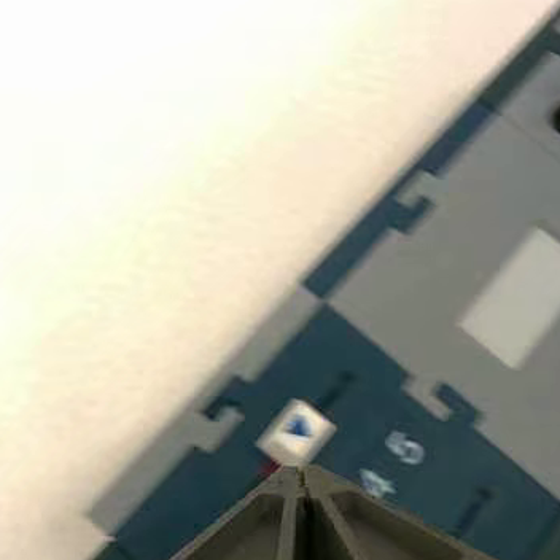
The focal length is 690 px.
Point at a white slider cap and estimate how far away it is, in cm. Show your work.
Position in the image: (296, 430)
Edges: (275, 461), (316, 410)
Apparent size = sqrt((316 - 275)^2 + (461 - 410)^2) = 65 px
Actual size: about 1.9 cm
Distance from the camera = focal length * actual size / apparent size = 690 * 1.9 / 65 = 20.2 cm
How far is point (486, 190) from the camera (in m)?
0.240
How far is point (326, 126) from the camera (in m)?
0.336
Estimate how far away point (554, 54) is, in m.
0.256
